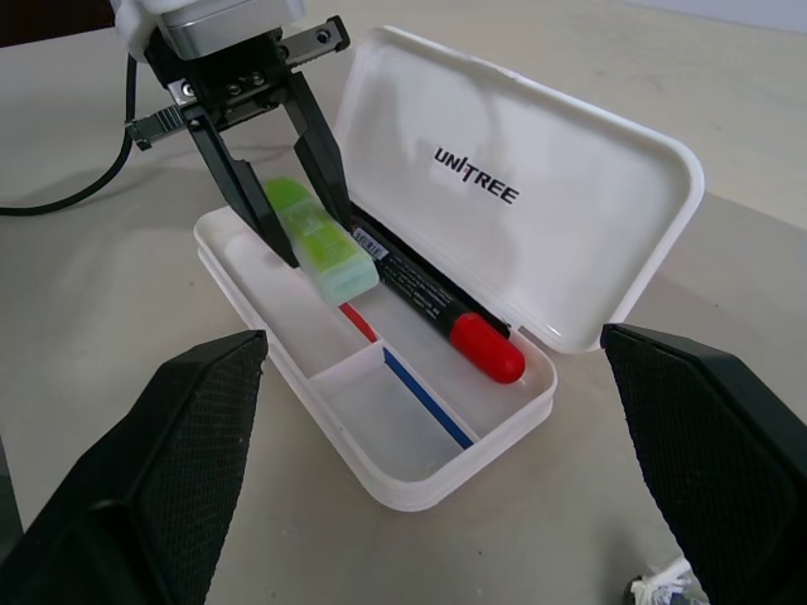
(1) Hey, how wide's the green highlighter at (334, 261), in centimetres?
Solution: 2.2
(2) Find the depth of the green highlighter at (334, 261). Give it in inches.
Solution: 8.0
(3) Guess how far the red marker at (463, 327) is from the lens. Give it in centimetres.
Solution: 21.9
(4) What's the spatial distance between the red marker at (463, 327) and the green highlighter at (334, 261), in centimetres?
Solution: 6.3
